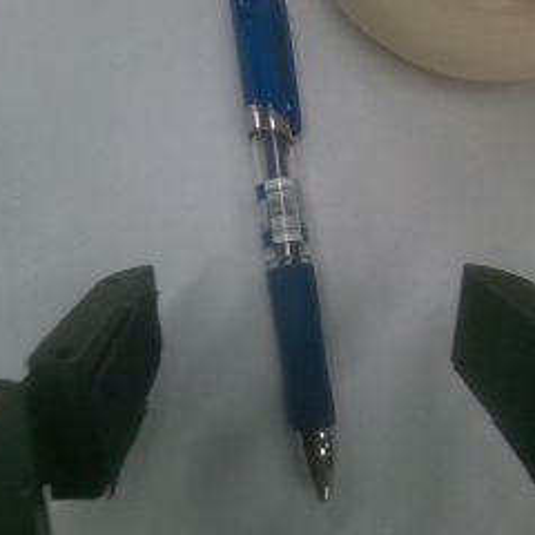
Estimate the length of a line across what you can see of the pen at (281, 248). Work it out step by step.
True size: about 1.1 cm
Edges: (263, 251), (307, 245)
Size in pixels = sqrt((307 - 263)^2 + (251 - 245)^2) = 44 px
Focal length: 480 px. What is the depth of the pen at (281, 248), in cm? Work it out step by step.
Distance = focal length * true size / size in pixels = 480 * 1.1 / 44 = 12.0 cm
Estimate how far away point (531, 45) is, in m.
0.117
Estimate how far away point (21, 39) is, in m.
0.132
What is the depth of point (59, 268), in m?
0.121
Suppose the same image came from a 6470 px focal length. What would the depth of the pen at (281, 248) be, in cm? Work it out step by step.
Distance = focal length * true size / size in pixels = 6470 * 1.1 / 44 = 161.8 cm
